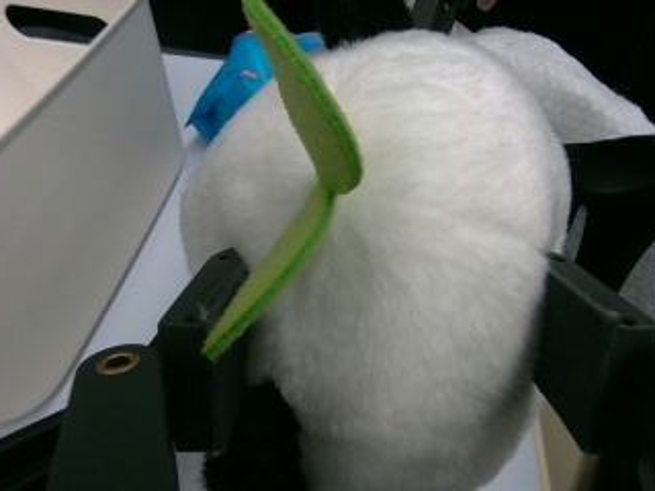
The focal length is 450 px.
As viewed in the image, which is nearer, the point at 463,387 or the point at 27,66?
the point at 463,387

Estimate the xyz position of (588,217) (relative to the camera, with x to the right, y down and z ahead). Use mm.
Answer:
(264, -28, 437)

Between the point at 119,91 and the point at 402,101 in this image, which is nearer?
the point at 402,101

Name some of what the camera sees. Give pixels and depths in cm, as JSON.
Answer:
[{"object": "green felt leaf", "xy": [312, 113], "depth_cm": 6.3}]

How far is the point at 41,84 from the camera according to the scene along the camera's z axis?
37.9 centimetres

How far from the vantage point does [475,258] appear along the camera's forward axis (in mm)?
79

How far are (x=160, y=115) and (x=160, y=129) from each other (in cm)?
1.0

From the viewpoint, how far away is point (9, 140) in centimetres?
18.8

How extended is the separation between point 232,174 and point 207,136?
0.994ft

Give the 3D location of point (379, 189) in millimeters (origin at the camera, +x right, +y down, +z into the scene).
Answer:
(10, -10, 80)

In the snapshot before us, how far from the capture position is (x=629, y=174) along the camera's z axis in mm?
352

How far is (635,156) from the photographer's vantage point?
36.4 centimetres

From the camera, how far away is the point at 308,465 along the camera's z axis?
3.33 inches

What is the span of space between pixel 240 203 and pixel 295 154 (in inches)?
0.64

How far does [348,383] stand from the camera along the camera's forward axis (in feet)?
0.260

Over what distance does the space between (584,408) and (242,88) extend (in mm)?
329

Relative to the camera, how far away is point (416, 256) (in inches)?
3.08

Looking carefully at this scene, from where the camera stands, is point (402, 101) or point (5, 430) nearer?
point (402, 101)
